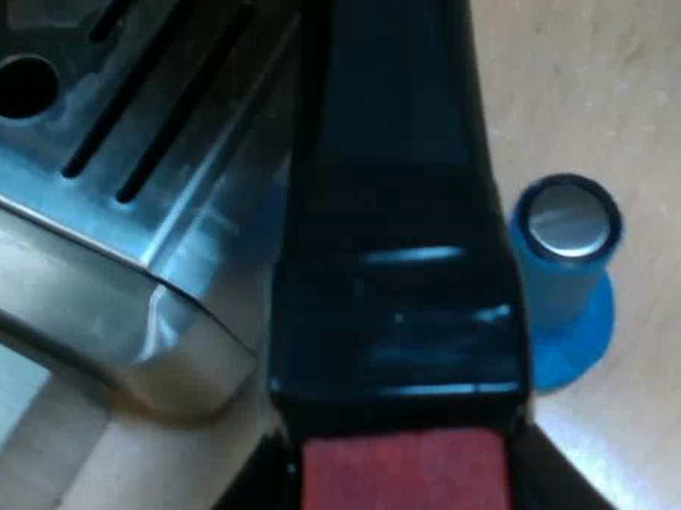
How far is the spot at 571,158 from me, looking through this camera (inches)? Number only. 11.4
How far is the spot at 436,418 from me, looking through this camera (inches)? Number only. 3.5
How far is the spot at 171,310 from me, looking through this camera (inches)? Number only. 8.6
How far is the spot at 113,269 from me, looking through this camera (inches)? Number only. 8.7
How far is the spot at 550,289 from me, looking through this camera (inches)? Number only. 8.4
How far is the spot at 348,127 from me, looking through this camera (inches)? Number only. 4.1
